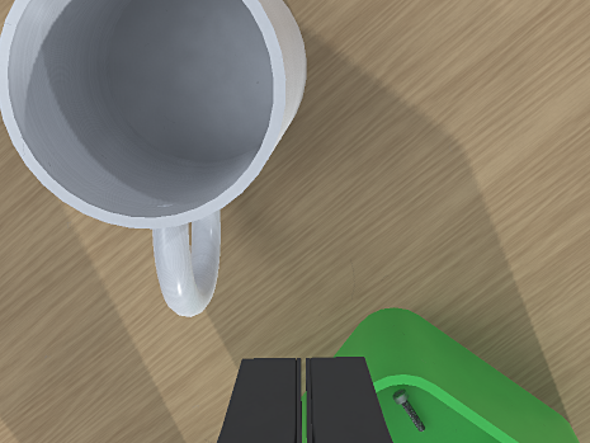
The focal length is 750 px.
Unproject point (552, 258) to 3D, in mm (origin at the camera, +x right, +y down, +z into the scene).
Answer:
(94, 13, 273)

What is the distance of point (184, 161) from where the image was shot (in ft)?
0.870

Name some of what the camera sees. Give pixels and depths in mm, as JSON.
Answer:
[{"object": "bin", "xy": [449, 436], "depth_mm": 291}, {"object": "bolt", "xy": [402, 400], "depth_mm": 282}, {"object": "mug", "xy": [150, 92], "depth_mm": 264}]

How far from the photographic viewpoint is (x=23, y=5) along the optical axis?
0.182 metres

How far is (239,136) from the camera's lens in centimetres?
26.6

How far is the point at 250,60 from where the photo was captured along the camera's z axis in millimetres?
259

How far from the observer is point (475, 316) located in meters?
0.281

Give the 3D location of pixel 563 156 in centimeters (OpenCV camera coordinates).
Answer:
(9.5, -2.3, 26.3)

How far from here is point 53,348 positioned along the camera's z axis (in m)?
0.297

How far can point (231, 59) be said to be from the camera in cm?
25.9

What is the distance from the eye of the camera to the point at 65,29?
215 mm
